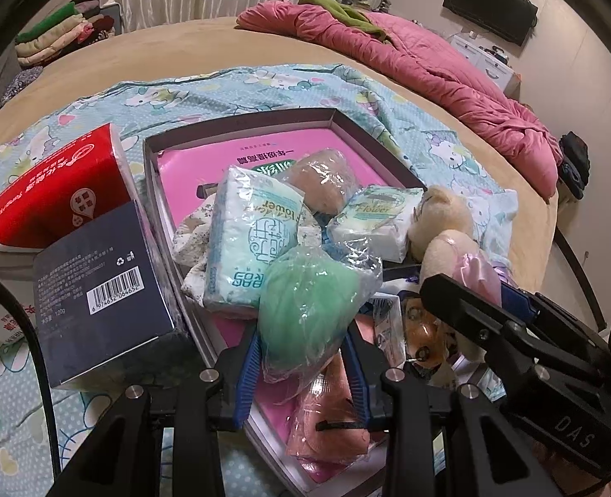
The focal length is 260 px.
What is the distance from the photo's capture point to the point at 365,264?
0.395 feet

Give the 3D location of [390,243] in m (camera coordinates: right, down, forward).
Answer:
(0.053, -0.004, 0.153)

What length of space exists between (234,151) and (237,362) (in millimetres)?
208

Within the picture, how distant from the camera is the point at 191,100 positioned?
30.2cm

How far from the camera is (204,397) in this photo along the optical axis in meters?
0.064

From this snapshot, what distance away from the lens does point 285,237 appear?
0.439 ft

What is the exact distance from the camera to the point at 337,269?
104 millimetres

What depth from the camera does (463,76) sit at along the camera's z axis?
534 mm

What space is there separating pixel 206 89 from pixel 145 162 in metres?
0.254

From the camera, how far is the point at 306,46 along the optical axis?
25.27 inches

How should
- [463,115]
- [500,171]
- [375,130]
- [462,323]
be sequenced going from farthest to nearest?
1. [463,115]
2. [500,171]
3. [375,130]
4. [462,323]

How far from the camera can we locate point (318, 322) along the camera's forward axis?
0.306 ft

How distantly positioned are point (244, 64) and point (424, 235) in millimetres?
519

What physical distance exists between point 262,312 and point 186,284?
0.053m

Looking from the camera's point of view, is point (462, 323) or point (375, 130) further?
point (375, 130)

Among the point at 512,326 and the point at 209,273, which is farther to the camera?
the point at 209,273

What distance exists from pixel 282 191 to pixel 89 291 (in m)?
0.117

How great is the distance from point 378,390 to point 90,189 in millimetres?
157

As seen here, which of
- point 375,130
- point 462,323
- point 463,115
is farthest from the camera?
point 463,115

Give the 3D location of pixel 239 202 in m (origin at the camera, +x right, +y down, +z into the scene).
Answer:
(-0.034, -0.024, 0.127)

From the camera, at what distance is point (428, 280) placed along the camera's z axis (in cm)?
11.0

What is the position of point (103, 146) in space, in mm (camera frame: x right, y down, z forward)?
(-113, -60, 103)

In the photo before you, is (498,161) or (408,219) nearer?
(408,219)
